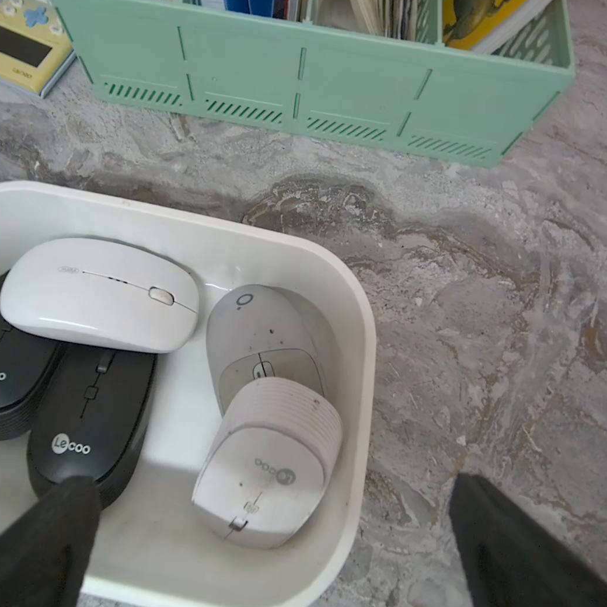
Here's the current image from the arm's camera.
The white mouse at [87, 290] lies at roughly 22 cm from the camera.
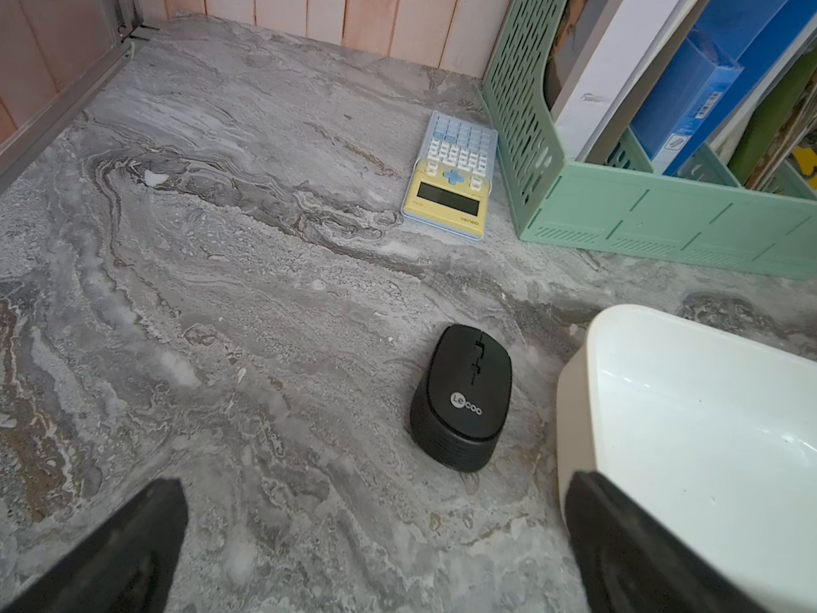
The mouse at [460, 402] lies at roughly 25 cm from the camera.
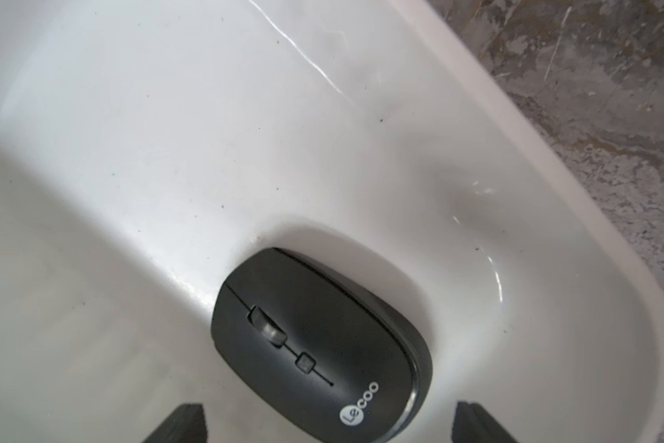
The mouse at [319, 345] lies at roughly 14 cm from the camera.
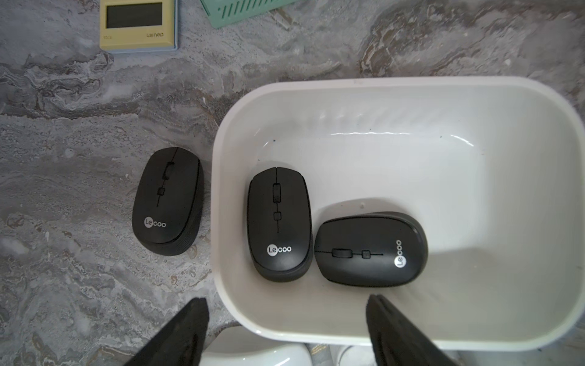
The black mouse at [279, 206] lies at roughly 18 cm from the camera.
